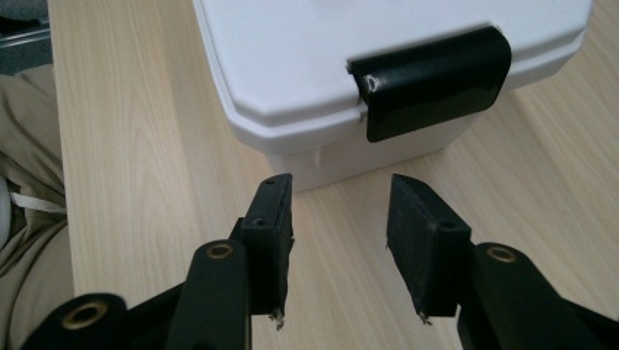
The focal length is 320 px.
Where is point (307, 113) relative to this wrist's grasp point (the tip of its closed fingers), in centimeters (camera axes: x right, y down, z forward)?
(-1.0, -3.2, 2.1)

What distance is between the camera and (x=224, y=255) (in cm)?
6.6

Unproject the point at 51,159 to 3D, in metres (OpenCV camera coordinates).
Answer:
(-0.316, -0.018, 0.386)

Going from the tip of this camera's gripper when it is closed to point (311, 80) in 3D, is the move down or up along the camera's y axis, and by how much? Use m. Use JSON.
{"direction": "up", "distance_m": 0.046}

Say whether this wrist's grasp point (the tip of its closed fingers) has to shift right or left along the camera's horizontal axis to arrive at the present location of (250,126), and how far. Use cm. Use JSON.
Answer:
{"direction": "left", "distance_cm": 3.4}

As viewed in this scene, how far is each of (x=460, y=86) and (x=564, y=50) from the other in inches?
2.26

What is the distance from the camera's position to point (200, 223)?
25.9 centimetres

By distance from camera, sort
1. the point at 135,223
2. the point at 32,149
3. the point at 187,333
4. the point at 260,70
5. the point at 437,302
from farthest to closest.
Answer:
the point at 32,149 → the point at 135,223 → the point at 260,70 → the point at 437,302 → the point at 187,333

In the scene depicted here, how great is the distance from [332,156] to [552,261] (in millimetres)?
203

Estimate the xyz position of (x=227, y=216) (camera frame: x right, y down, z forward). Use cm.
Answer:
(-6.7, 3.4, 26.0)

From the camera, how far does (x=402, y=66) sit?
0.132 meters

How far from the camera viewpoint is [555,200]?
0.268 meters

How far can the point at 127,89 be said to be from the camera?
0.978 feet

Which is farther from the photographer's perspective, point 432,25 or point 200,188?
point 200,188

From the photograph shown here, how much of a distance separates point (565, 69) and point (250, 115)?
0.340 metres

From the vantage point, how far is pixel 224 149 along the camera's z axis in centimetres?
27.9

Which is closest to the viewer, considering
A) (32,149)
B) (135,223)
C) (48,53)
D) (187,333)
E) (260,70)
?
(187,333)

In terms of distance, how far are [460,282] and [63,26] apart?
1.371 ft

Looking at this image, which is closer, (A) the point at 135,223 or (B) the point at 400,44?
(B) the point at 400,44

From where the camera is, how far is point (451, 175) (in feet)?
0.899

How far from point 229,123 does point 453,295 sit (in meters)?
0.110

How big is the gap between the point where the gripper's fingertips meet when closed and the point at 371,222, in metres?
0.157

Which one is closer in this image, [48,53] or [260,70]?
[260,70]

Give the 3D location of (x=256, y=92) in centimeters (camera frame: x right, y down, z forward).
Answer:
(-2.2, -3.4, 13.1)

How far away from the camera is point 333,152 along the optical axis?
0.197 metres

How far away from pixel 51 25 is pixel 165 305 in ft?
1.289

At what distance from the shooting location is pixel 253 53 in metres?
0.137
